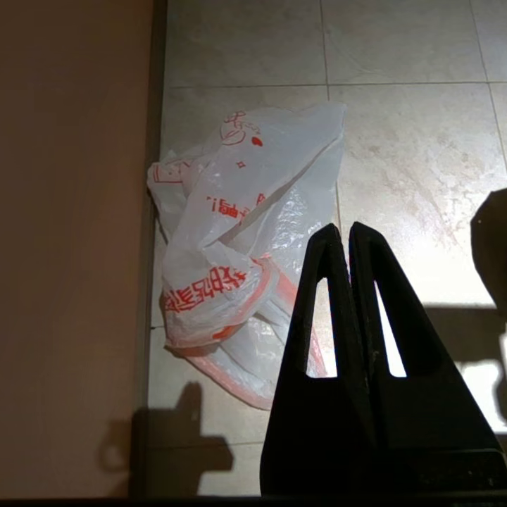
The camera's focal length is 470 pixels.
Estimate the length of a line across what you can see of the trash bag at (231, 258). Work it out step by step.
Real size ≈ 40.5 cm
Edge pixels: (215, 380), (252, 110)
Apparent size = √((252 − 215)² + (380 − 110)²) = 273 px
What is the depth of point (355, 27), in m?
1.013
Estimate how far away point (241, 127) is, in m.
0.619
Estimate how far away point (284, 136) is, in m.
0.662
